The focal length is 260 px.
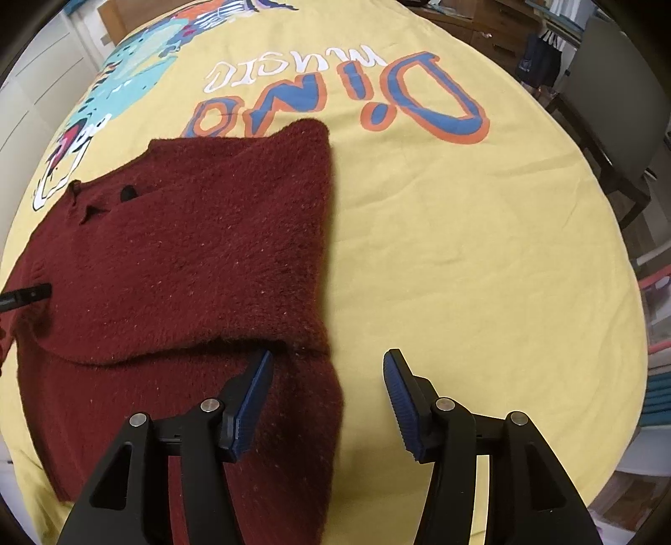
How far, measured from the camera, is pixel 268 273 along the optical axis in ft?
0.504

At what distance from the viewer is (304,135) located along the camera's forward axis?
0.608 ft

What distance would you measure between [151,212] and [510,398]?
1.059 feet

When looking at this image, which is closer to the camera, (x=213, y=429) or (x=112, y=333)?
(x=213, y=429)

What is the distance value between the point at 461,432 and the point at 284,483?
0.398ft

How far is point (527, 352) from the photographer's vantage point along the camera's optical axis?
0.482 feet

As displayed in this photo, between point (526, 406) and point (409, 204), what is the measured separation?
0.589 feet

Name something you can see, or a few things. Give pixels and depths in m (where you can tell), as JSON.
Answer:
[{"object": "yellow printed cloth", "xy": [461, 252], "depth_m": 0.170}, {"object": "chair", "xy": [608, 105]}, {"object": "dark tag", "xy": [126, 194], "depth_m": 0.190}]

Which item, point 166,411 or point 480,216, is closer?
point 166,411

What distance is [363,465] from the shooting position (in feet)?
0.447

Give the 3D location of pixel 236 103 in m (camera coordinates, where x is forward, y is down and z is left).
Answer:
(0.234, -0.215, 0.112)

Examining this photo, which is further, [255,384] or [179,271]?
[179,271]

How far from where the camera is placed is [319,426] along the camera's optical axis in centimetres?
13.8

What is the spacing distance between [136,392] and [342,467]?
0.536 ft

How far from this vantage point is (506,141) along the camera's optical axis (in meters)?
0.204

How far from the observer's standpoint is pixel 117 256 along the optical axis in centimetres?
17.2

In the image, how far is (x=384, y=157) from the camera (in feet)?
0.640

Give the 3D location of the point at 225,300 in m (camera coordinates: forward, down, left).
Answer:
(0.151, 0.009, 0.065)
